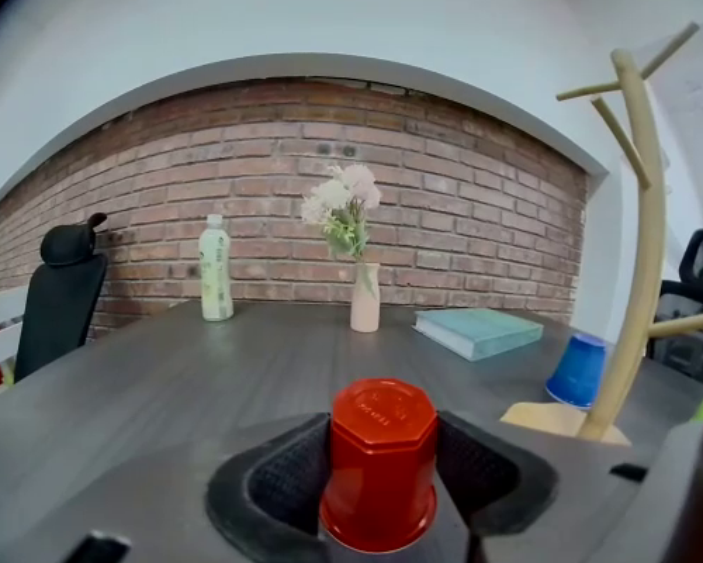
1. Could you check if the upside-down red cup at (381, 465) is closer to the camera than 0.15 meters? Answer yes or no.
yes
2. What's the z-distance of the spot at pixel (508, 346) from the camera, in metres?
0.309
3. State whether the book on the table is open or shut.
shut
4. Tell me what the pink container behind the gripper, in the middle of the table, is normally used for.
holding flowers
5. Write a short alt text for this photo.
A gripper holds a cup above a dark table set with various objects in front of a brick wall.
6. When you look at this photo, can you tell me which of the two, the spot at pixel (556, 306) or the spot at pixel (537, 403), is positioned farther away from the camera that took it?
spot at pixel (556, 306)
